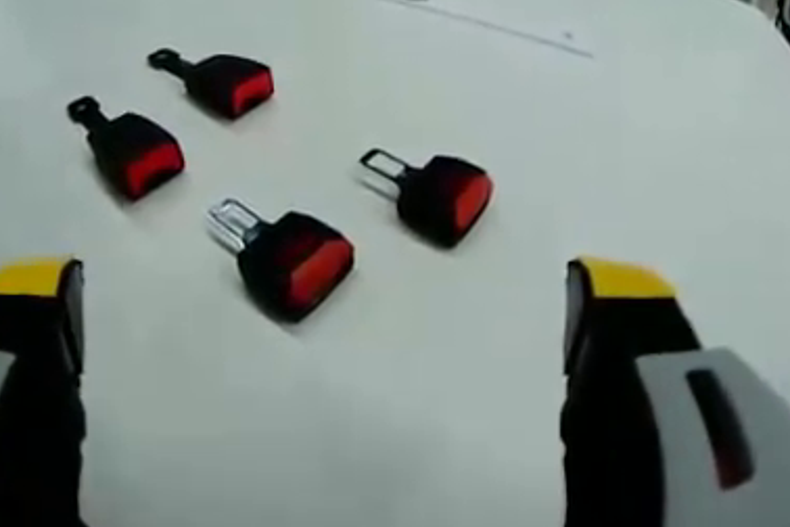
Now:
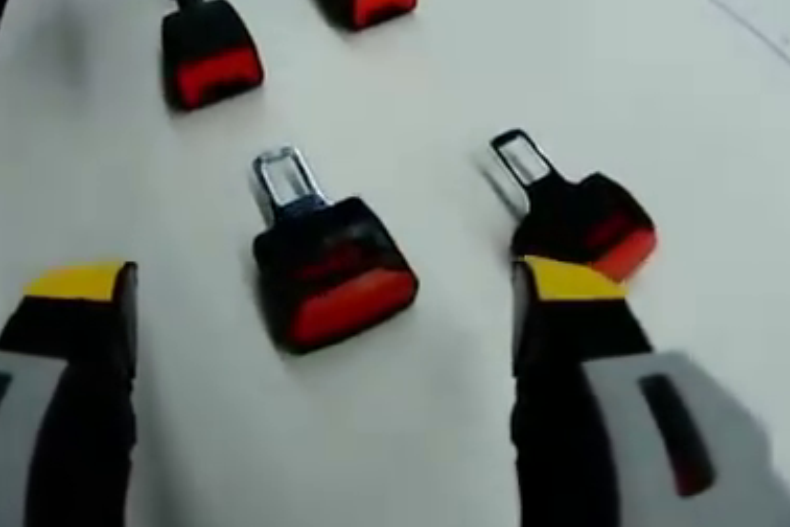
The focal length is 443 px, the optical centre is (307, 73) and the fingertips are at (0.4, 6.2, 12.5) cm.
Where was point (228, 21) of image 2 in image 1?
[143, 127]
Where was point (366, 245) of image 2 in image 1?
[315, 232]
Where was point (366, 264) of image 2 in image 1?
[319, 243]
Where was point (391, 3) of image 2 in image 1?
[258, 91]
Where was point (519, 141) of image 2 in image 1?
[379, 155]
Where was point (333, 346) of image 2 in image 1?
[316, 308]
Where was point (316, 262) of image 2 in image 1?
[287, 252]
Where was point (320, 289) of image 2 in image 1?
[297, 267]
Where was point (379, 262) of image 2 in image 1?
[326, 238]
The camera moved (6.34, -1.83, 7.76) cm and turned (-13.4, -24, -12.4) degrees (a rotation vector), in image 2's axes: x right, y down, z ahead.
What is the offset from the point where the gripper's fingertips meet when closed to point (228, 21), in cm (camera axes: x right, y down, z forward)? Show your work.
Match in image 1: (143, 127)
Lens distortion: too large to triangulate
Depth ≈ 24.3 cm
Right of the camera = (x − centre x) × depth / focal length = (228 − 307) × 24.3 / 443 = -4.3 cm
Down from the camera = (y − centre y) × depth / focal length = (21 − 73) × 24.3 / 443 = -2.9 cm
Offset = (right, down, depth) − fingertips = (-4.3, -2.9, 24.3) − (0.4, 6.2, 12.5) = (-4.7, -9.1, 11.8) cm
Is that point where the fingertips would close? no
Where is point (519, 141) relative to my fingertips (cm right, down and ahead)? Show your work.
Match in image 1: (379, 155)
Lens distortion: too large to triangulate
Depth ≈ 18.1 cm
Right of the camera ≈ 9.5 cm
Down from the camera ≈ 3.0 cm
Offset = (right, down, depth) − fingertips = (9.5, 3.0, 18.1) − (0.4, 6.2, 12.5) = (9.1, -3.2, 5.6) cm
Is that point where the fingertips would close? no
